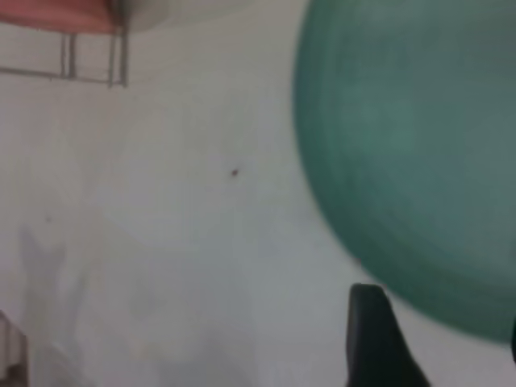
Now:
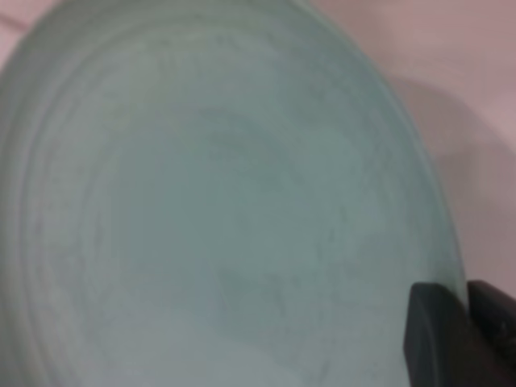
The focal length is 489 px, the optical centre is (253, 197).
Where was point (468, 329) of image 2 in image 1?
on the gripper
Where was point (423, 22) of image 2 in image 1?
out of view
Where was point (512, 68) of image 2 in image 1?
out of view
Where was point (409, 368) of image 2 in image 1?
on the gripper
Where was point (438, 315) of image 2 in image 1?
on the gripper
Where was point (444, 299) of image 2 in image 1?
on the gripper
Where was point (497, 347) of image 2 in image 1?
on the gripper
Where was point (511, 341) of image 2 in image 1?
on the gripper
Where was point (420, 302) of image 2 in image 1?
on the gripper
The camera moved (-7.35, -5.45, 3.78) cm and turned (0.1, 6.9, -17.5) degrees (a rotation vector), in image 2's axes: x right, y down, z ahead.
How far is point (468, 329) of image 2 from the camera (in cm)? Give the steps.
In image 1: it moves with the camera, so can't triangulate
Depth by eye ≈ 10.1 cm
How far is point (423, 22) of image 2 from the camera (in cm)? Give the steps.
In image 1: out of view, so can't triangulate
Depth by eye ≈ 24.7 cm
